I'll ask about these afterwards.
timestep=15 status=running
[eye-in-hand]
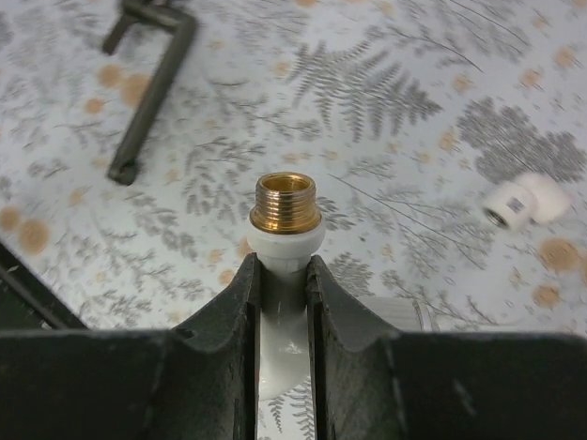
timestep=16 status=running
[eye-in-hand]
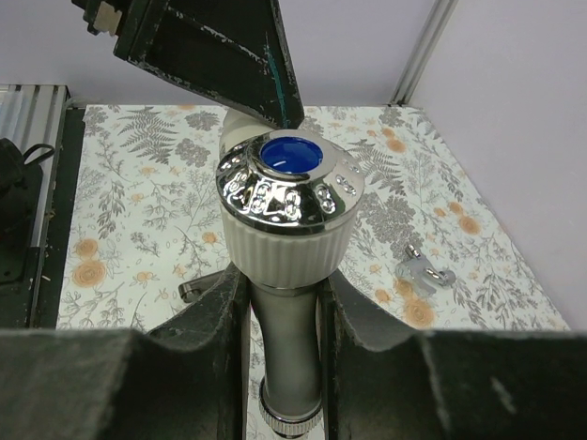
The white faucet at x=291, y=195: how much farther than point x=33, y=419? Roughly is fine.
6 cm

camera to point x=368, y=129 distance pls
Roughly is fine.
77 cm

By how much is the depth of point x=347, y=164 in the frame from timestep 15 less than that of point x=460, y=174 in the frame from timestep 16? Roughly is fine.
37 cm

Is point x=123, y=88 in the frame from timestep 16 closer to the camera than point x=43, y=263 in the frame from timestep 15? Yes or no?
no

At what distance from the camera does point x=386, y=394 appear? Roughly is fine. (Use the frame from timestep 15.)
4 cm

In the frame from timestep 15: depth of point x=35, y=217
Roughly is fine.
41 cm

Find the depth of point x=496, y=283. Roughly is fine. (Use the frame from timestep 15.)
34 cm

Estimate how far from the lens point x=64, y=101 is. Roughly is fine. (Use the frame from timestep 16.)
66 cm

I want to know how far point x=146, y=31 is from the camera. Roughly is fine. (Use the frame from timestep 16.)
13 cm

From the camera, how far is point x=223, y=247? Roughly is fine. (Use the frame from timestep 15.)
38 cm

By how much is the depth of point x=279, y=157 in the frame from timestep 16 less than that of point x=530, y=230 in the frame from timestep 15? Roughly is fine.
24 cm

